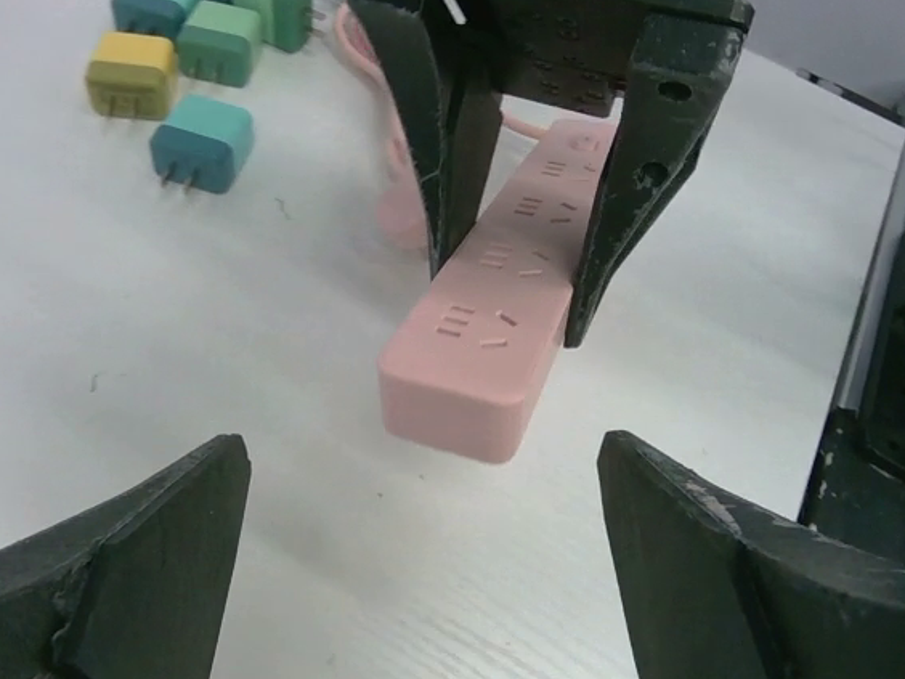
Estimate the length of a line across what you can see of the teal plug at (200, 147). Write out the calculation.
Physical span ≈ 4.9 cm
Edges: (193, 187), (209, 99)
Span in pixels = √((209 - 193)² + (187 - 99)²) = 89 px
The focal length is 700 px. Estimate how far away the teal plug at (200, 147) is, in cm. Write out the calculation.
Depth = focal length × physical span / span in pixels = 700 × 4.9 / 89 = 38.5 cm
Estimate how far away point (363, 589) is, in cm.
28.0
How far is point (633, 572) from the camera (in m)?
0.125
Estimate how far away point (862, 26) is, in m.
0.572
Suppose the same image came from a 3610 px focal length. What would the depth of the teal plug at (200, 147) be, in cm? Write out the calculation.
Depth = focal length × physical span / span in pixels = 3610 × 4.9 / 89 = 198.8 cm
